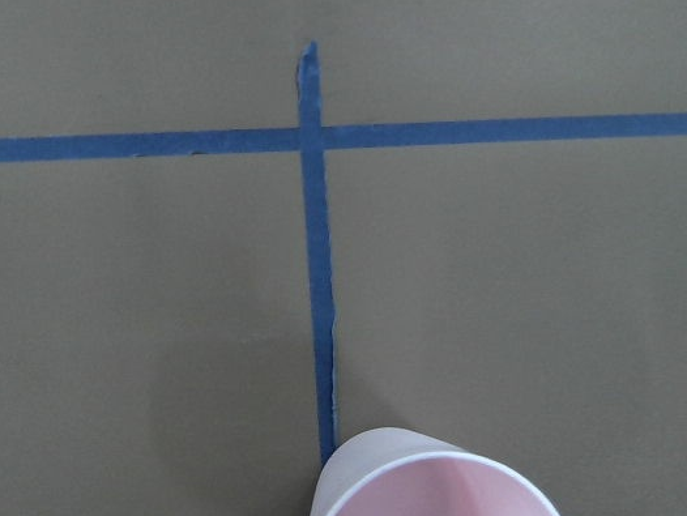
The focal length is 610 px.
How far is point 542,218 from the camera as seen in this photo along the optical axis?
26.3 centimetres

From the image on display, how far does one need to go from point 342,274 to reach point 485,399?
0.079 meters

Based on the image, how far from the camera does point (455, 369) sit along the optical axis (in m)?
0.255

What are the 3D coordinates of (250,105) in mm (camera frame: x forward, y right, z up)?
(255, -39, 64)

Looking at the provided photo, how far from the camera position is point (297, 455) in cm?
24.7

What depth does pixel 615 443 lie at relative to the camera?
0.259 m

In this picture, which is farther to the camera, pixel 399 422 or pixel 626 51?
pixel 626 51

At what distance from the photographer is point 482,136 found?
0.263m

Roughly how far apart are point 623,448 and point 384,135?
0.166m

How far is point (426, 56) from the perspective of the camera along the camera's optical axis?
0.263m

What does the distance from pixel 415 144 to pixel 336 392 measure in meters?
0.110

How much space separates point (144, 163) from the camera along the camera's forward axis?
9.80 inches

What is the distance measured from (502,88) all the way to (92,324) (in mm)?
199

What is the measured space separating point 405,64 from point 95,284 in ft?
0.522

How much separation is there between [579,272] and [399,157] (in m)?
0.092

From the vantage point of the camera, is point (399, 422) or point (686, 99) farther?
point (686, 99)

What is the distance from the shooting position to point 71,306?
0.796ft

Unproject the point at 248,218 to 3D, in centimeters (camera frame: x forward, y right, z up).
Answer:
(25.1, -3.9, 1.6)

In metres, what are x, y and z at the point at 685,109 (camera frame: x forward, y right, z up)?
(0.272, 0.152, 0.066)

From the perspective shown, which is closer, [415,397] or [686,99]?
[415,397]

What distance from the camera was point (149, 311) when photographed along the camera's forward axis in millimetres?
245
